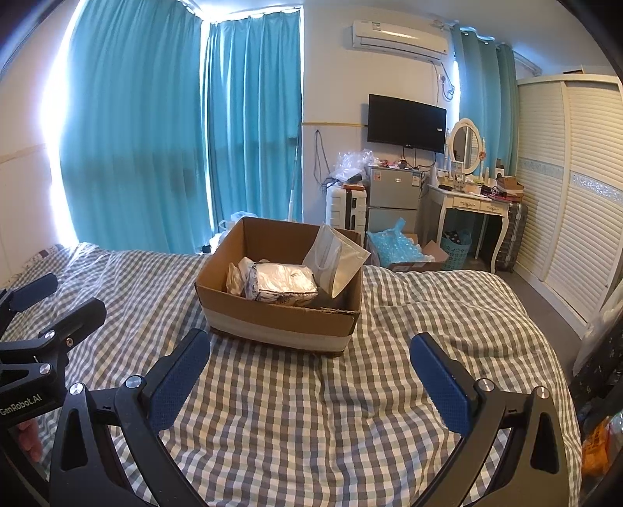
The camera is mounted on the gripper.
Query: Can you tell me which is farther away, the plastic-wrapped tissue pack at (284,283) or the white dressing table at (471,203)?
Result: The white dressing table.
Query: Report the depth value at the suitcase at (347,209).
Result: Approx. 1.69 metres.
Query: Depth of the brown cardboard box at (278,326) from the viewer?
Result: Approx. 0.30 metres.
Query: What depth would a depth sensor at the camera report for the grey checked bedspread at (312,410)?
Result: Approx. 0.26 metres.
